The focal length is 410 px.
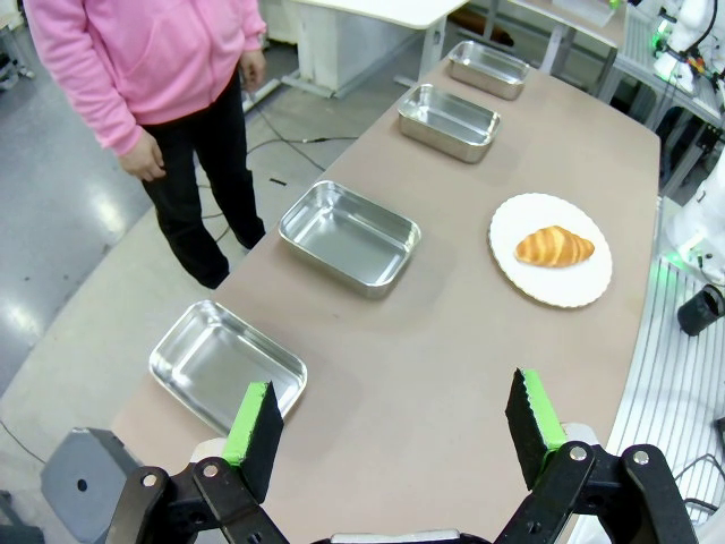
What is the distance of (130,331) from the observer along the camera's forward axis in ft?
4.83

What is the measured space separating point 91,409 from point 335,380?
134.7 centimetres

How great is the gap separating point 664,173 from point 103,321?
120.62 inches

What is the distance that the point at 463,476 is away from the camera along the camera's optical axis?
459 mm

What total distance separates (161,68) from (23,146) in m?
2.43

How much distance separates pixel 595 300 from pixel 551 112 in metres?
0.50

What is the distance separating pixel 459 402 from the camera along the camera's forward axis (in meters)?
0.51

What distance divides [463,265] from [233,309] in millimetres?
348

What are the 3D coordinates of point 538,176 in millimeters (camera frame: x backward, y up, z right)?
(-727, 197, 340)

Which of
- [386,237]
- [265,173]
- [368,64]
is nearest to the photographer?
[386,237]

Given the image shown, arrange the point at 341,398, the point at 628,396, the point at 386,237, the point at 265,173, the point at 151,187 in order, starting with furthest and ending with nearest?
the point at 265,173 > the point at 151,187 > the point at 628,396 > the point at 386,237 > the point at 341,398

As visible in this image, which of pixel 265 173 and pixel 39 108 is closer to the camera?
pixel 265 173

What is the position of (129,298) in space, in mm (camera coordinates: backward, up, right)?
(-1541, -86, -981)

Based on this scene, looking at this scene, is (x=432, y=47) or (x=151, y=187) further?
(x=432, y=47)

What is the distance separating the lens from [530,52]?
103.38 inches

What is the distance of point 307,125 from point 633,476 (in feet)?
7.22

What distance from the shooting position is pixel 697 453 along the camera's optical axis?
58.3 cm

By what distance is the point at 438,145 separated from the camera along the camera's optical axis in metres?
0.73

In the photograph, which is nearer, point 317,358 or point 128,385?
point 317,358

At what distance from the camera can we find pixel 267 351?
51.3cm

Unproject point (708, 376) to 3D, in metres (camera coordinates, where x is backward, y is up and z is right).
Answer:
(-0.671, -0.223, 0.783)

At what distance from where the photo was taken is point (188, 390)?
49.8cm

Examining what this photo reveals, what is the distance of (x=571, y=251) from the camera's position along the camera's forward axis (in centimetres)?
59.3
